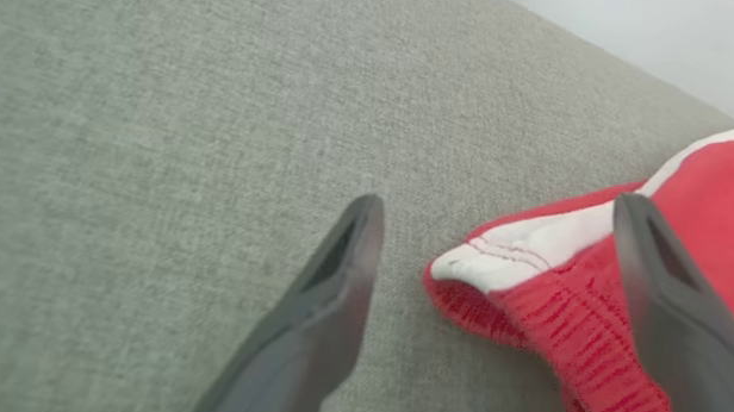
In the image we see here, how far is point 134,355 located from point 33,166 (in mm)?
47

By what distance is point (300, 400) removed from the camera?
3.03 inches

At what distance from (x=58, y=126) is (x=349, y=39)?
0.324 feet

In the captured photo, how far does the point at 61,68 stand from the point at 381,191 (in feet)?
0.270

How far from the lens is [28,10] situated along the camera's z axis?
15.9 cm

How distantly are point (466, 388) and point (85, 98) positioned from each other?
0.114 metres

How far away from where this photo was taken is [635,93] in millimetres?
298

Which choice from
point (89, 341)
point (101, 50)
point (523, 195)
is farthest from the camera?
point (523, 195)

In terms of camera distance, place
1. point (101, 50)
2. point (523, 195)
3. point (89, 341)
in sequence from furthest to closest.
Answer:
point (523, 195)
point (101, 50)
point (89, 341)

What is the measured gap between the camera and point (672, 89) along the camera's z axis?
1.089 ft

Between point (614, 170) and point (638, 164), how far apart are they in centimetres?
2.2

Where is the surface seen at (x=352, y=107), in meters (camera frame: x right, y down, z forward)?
(-0.004, -0.031, 0.185)

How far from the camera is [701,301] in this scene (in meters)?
0.071

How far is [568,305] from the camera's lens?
129 mm

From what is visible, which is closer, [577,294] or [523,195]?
[577,294]

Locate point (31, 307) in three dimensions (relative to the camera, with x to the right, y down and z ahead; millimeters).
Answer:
(-60, 19, 118)

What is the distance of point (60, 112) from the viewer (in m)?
0.144

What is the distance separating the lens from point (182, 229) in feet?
0.453

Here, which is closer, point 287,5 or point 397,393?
point 397,393

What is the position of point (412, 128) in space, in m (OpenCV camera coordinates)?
(0.016, -0.026, 0.191)

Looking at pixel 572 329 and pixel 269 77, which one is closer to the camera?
pixel 572 329

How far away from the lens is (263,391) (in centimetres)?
7.4
